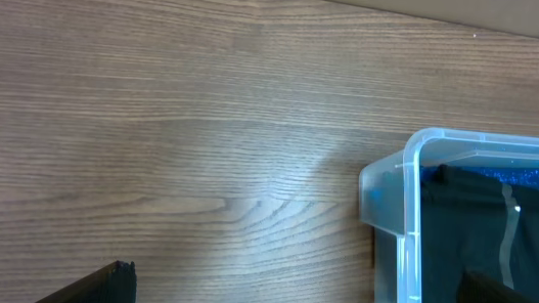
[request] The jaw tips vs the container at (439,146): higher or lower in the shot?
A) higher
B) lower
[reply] B) lower
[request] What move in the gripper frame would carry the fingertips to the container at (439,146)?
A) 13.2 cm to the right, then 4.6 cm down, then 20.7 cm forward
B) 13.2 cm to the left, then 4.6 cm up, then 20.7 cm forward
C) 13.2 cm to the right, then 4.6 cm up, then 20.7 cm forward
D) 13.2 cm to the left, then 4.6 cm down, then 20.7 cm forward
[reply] A) 13.2 cm to the right, then 4.6 cm down, then 20.7 cm forward
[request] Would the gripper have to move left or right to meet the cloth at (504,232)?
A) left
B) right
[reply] B) right
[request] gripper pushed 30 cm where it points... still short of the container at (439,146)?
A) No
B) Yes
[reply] A) No
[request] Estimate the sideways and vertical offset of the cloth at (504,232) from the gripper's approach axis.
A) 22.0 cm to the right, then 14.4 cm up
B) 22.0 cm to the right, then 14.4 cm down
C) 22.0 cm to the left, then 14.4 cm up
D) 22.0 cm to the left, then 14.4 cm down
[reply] B) 22.0 cm to the right, then 14.4 cm down
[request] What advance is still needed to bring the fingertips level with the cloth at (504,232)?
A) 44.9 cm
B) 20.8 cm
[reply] B) 20.8 cm
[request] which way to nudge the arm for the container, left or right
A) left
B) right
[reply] B) right
